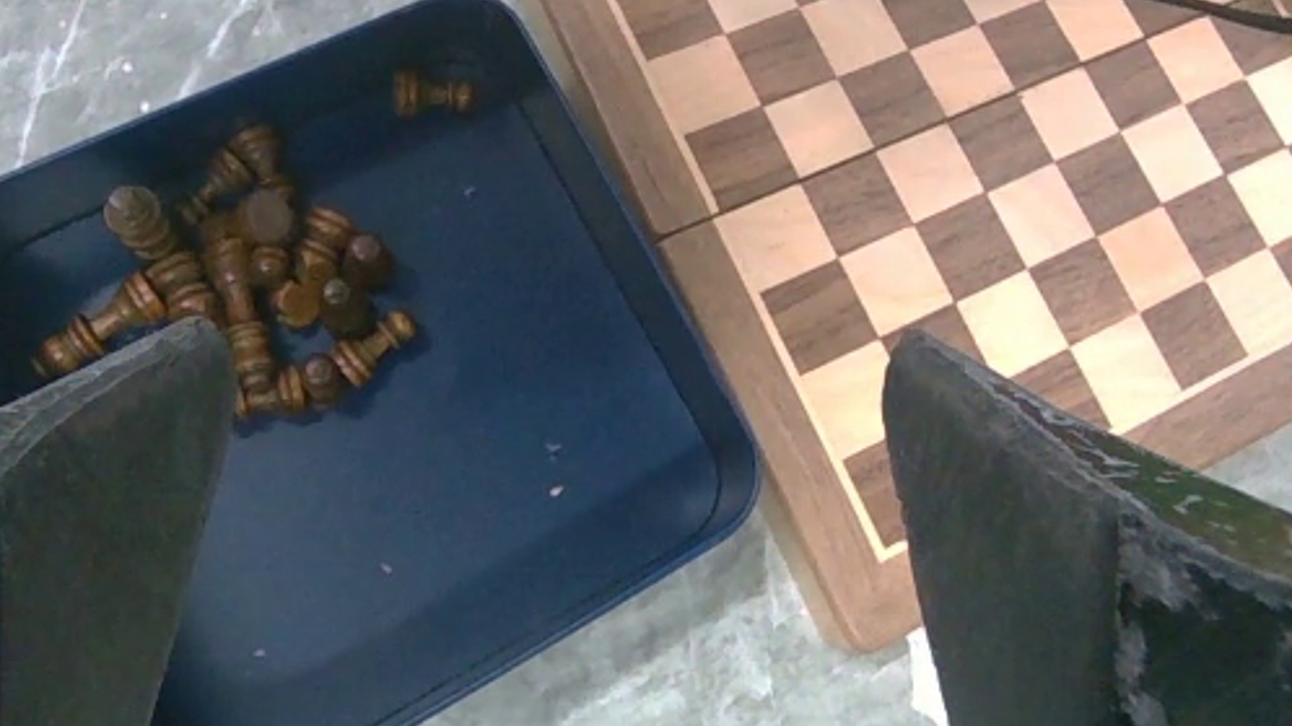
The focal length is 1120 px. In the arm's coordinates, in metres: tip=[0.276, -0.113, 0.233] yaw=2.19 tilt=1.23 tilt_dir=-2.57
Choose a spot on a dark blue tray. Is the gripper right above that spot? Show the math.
Dark blue tray: at (444, 519)
Where the gripper would land: (470, 498)
Gap right in the image ≈ -0.007 m
Gap up in the image ≈ -0.007 m
Image right, in the arm's axes = (cos(yaw), sin(yaw)) = (cos(2.19), sin(2.19)) = (-0.580, 0.814)
Image up, in the arm's axes = (-sin(yaw), cos(yaw)) = (-0.814, -0.580)
Move = gap right × image right + gap up × image up = -0.007 × (-0.580, 0.814) + (-0.007) × (-0.814, -0.580) = (0.010, -0.002) m
New position = tip + move = (0.276, -0.113) + (0.010, -0.002) = (0.286, -0.115) m
Length of the move = √(0.010² + (-0.002)²) = 0.010 m
Lined up (within 0.02 m)? 0.010 < 0.02, so yes
